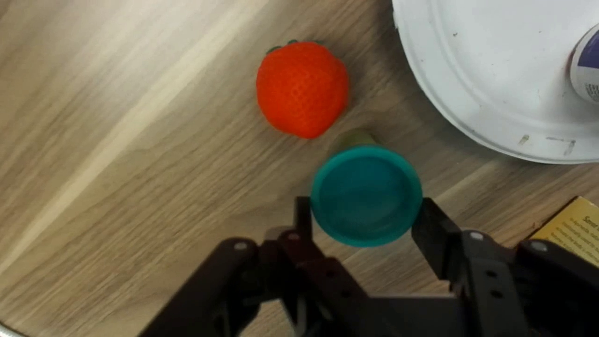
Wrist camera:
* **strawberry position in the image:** 302,89
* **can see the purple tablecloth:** False.
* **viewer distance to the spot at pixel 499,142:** 18 cm.
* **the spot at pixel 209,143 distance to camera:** 21 cm.
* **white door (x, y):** Not visible.
